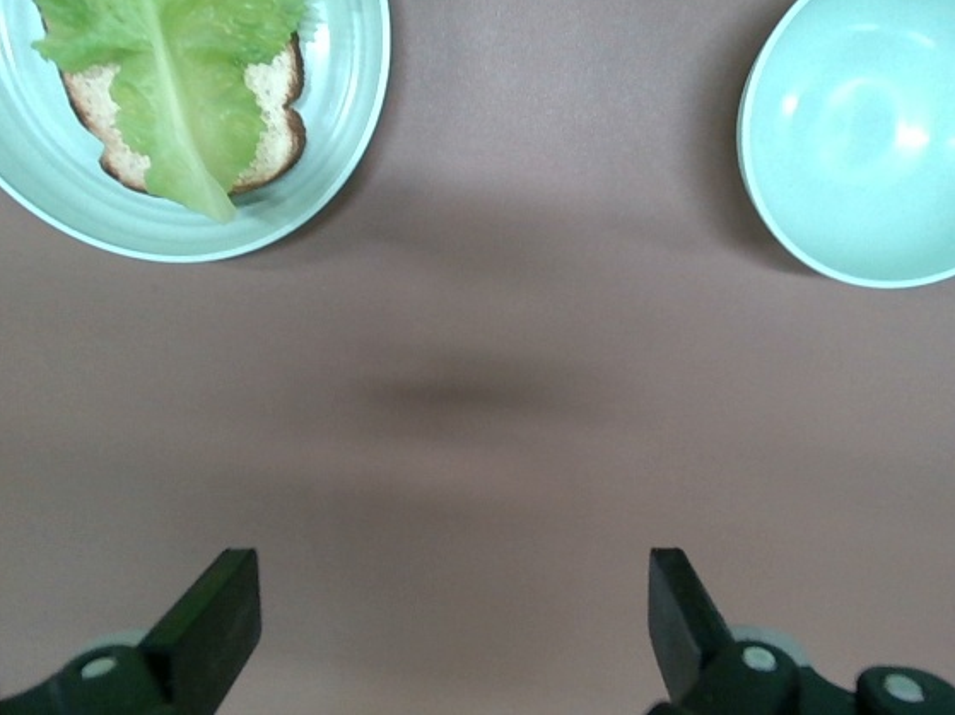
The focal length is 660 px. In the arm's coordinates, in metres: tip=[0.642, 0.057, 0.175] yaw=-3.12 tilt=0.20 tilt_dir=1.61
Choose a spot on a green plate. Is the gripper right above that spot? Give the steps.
Green plate: at (347, 101)
Going straight down, the gripper lands at: (474, 333)
Gap right in the image ≈ -0.054 m
Gap up in the image ≈ 0.114 m
Image right, in the arm's axes = (cos(yaw), sin(yaw)) = (cos(-3.12), sin(-3.12)) = (-1.000, -0.022)
Image up, in the arm's axes = (-sin(yaw), cos(yaw)) = (0.022, -1.000)
Move = gap right × image right + gap up × image up = -0.054 × (-1.000, -0.022) + 0.114 × (0.022, -1.000) = (0.057, -0.113) m
Goal = tip + move = (0.642, 0.057) + (0.057, -0.113) = (0.699, -0.056) m
Length of the move = √(0.057² + (-0.113)²) = 0.127 m
Lined up (within 0.02 m)? 0.127 ≥ 0.02, so no
